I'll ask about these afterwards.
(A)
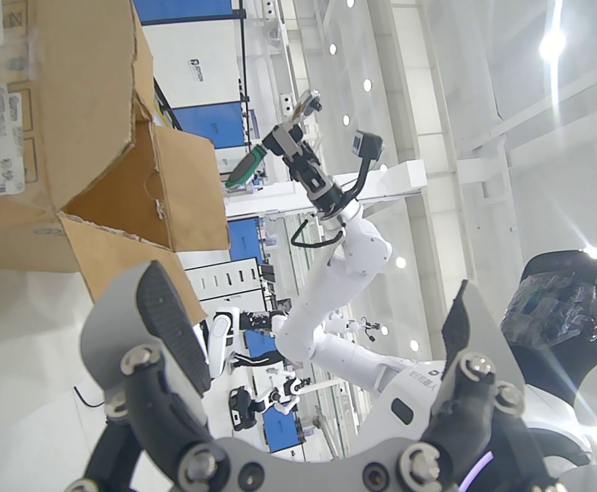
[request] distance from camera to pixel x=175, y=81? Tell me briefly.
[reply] Approximately 3.48 metres.
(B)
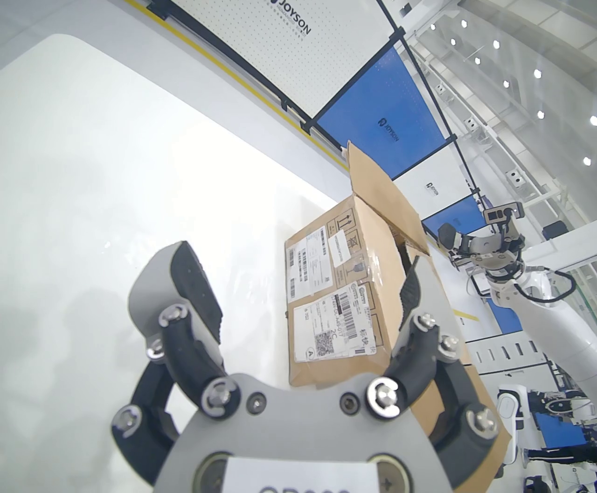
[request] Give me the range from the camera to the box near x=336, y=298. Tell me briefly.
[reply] Close to 0.30 metres.
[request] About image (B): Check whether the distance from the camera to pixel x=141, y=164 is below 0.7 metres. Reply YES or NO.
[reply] YES
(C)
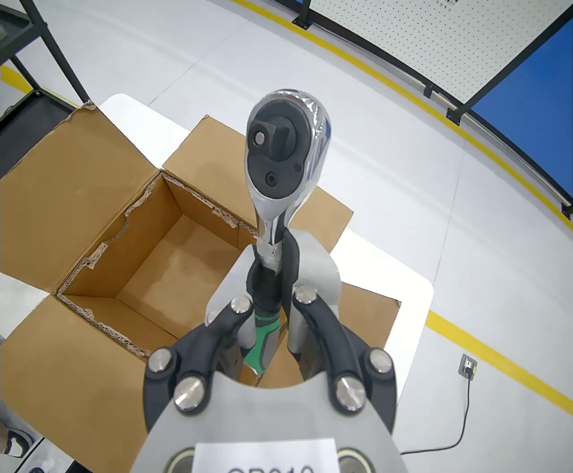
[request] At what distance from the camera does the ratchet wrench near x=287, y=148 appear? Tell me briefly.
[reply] Approximately 0.08 metres.
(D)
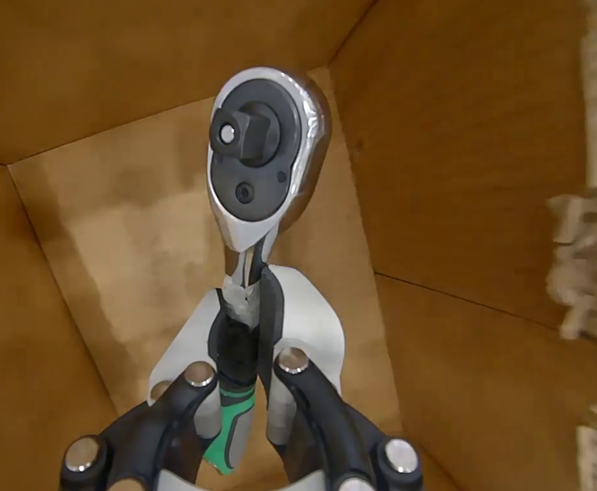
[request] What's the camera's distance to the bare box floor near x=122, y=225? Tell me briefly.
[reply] Estimated at 0.20 metres.
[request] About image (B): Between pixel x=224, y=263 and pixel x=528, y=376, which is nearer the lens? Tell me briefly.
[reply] Pixel x=224, y=263 is nearer.
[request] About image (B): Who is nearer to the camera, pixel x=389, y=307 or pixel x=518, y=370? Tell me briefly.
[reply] Pixel x=389, y=307, by the look of it.
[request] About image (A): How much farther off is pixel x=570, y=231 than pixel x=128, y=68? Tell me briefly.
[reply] My estimate is 3.22 metres.
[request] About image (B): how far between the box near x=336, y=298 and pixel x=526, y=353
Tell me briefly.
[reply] 3.18 metres
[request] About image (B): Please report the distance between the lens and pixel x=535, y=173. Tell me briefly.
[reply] Looks like 4.65 metres.
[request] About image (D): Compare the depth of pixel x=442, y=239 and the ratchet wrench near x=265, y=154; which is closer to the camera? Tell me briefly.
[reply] The ratchet wrench near x=265, y=154, by the look of it.
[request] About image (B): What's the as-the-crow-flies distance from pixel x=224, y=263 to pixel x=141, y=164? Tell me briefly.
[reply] Close to 0.17 metres.
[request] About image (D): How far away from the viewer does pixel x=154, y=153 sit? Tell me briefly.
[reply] Maybe 0.20 metres.
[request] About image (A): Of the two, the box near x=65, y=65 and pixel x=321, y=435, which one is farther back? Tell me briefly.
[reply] Pixel x=321, y=435 is more distant.
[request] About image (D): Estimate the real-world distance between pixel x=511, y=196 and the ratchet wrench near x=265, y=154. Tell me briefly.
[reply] It's about 0.09 metres.
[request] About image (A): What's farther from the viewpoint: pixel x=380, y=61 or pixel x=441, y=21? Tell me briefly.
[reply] Pixel x=380, y=61 is farther.
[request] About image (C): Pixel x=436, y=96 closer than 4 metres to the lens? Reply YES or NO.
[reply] YES
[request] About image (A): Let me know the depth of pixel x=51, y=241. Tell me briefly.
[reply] It's roughly 0.28 metres from the lens.
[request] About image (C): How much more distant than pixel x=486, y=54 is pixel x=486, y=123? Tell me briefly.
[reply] By about 0.35 metres.
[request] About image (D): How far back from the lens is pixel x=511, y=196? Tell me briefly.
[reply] Around 0.12 metres.
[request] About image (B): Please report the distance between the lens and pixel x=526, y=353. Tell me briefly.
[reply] I'd estimate 2.19 metres.
